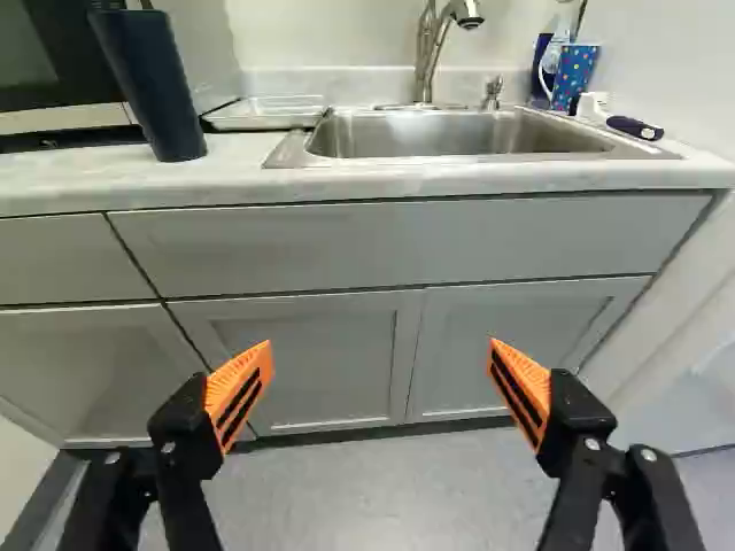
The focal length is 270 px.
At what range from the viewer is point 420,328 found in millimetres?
569

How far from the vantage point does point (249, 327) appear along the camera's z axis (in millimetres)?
532

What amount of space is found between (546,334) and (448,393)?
0.295m

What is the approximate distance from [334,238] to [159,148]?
0.924 feet

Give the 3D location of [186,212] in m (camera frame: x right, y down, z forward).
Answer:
(-0.270, -0.107, 0.381)

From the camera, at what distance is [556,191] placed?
0.405 meters

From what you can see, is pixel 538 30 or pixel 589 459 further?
pixel 538 30

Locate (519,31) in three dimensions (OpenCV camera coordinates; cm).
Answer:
(39.4, -72.4, 74.7)

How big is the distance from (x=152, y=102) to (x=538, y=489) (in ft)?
4.034

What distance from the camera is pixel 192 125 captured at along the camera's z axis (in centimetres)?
38.9

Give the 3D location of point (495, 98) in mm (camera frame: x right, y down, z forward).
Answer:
(320, -526, 746)

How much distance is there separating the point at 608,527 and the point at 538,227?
2.889 ft

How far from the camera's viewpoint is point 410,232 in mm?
424

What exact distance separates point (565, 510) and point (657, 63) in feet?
2.745

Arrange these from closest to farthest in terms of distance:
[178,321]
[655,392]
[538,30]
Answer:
[178,321], [655,392], [538,30]

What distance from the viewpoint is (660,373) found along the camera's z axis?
557mm

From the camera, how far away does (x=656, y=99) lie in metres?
0.527

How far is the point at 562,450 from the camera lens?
111mm

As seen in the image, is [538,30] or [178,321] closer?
[178,321]

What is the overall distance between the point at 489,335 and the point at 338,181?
45.5 centimetres

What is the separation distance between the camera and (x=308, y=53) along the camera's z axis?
0.744 meters

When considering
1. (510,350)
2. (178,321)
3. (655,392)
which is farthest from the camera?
(655,392)

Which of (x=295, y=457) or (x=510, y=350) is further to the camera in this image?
(x=295, y=457)
